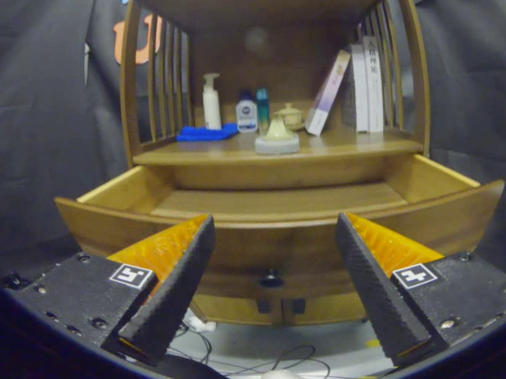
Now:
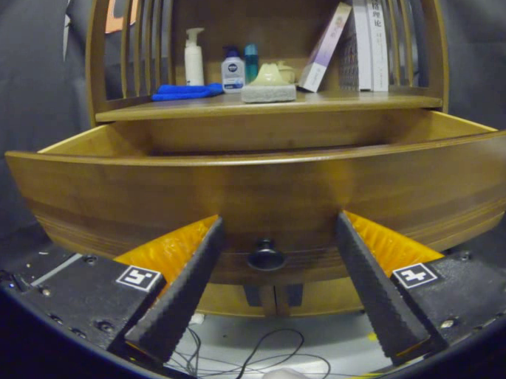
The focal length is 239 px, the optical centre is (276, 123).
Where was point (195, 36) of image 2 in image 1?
[212, 81]
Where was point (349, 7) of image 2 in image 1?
[349, 54]
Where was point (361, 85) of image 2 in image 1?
[359, 127]
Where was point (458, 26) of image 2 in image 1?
[456, 55]
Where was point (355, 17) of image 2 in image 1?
[354, 64]
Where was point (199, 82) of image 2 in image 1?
[216, 124]
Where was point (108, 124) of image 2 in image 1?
[143, 165]
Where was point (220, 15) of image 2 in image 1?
[233, 56]
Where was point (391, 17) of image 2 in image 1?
[386, 61]
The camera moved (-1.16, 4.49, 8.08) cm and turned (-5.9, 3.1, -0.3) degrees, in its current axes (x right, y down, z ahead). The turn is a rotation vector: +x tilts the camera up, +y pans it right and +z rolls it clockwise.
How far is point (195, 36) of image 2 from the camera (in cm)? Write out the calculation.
In image 1: (212, 81)
Lens distortion: too large to triangulate
Depth by eye ≈ 53.0 cm
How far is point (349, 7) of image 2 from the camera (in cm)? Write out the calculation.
In image 1: (349, 54)
Lens distortion: too large to triangulate
Depth by eye ≈ 44.0 cm
